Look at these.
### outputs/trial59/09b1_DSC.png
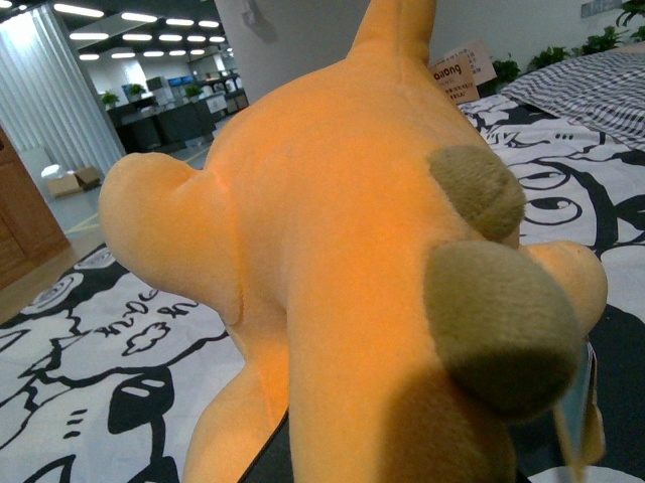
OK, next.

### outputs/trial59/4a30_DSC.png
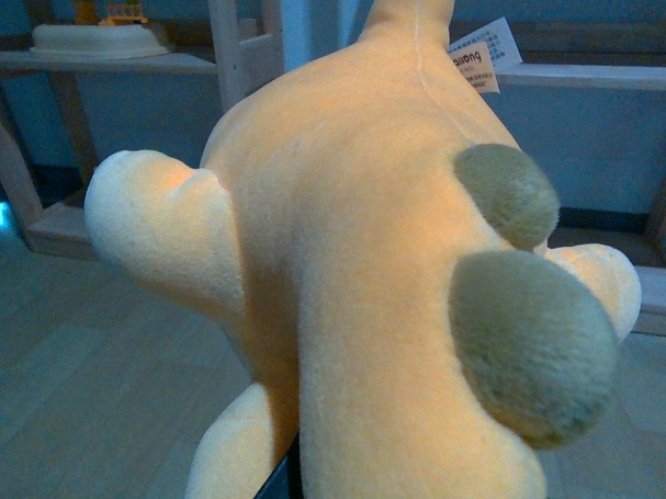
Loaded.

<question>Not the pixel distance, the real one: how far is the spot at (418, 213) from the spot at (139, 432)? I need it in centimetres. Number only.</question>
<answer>76.4</answer>
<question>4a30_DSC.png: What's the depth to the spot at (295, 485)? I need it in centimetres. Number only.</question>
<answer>6.7</answer>
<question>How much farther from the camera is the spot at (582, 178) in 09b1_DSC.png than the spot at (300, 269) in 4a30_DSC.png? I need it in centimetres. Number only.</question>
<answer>53.0</answer>
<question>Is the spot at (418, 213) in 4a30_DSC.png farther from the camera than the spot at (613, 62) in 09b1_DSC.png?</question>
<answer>no</answer>
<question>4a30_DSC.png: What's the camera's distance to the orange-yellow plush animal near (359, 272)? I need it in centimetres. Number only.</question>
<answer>6.4</answer>
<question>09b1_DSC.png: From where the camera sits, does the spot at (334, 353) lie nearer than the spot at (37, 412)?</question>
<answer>yes</answer>
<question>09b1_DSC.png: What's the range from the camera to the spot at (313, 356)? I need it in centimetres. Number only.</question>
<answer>6.6</answer>
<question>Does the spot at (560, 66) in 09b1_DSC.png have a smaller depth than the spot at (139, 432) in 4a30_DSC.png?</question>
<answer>no</answer>
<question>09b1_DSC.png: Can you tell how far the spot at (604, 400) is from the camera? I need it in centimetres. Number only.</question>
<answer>27.9</answer>
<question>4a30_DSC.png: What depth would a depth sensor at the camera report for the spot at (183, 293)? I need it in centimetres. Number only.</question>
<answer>11.2</answer>
